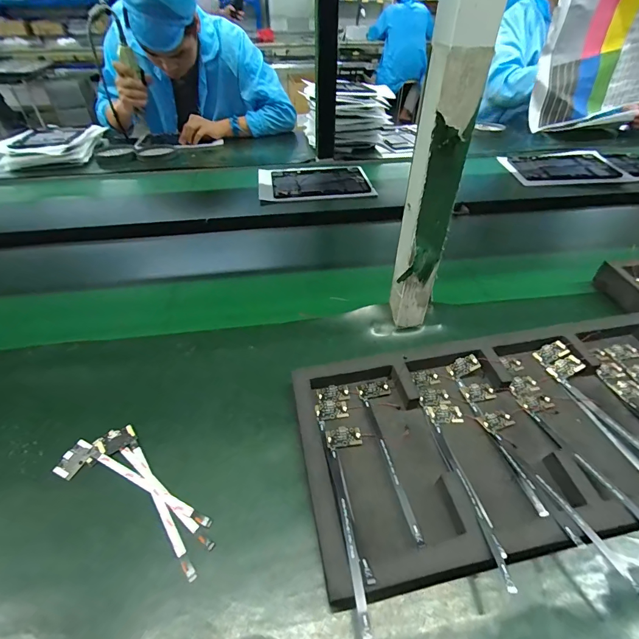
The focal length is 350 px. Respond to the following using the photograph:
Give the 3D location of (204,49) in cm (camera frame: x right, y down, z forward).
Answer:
(-37.4, -88.0, 115.4)

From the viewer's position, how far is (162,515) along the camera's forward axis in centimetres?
33.2

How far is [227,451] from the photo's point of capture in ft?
1.280

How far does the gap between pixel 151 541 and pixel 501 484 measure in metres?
0.333

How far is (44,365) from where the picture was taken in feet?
1.497

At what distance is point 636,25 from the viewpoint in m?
0.345

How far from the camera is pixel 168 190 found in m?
1.017

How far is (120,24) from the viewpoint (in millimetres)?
1040

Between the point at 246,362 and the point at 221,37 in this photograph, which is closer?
the point at 246,362

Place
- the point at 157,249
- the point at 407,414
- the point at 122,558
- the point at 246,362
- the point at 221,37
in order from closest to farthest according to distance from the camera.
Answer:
1. the point at 122,558
2. the point at 407,414
3. the point at 246,362
4. the point at 157,249
5. the point at 221,37

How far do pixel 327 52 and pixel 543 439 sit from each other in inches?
36.60

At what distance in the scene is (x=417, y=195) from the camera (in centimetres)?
37.6

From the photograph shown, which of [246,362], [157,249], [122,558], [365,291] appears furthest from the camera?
[157,249]

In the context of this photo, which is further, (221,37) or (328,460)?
(221,37)

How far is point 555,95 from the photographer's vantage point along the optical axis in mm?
362

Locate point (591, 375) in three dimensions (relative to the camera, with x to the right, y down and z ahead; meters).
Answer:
(0.332, 0.069, 0.433)

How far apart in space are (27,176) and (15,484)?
2.892 feet

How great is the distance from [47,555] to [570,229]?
174.3 cm

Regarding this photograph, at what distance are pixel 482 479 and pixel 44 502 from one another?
1.413 feet

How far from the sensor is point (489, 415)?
0.395m

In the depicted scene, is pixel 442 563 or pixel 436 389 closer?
pixel 442 563

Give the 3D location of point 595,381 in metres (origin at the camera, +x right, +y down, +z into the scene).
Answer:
(0.333, 0.075, 0.427)

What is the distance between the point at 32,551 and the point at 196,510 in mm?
145
